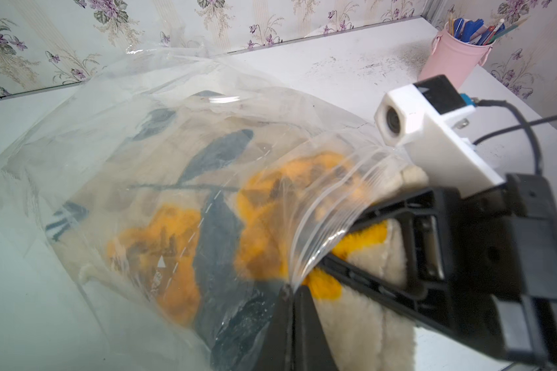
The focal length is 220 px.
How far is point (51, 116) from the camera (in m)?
0.444
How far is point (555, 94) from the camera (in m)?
0.513
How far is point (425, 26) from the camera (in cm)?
66.6
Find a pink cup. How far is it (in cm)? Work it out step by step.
Position in the image: (454, 58)
Endpoints: (431, 51), (472, 69)
Apparent size = sqrt((472 - 431)**2 + (69 - 51)**2) = 45 px
Real size ~ 8.8 cm
Distance = focal length * real size / apparent size = 220 * 8.8 / 45 = 43.0 cm
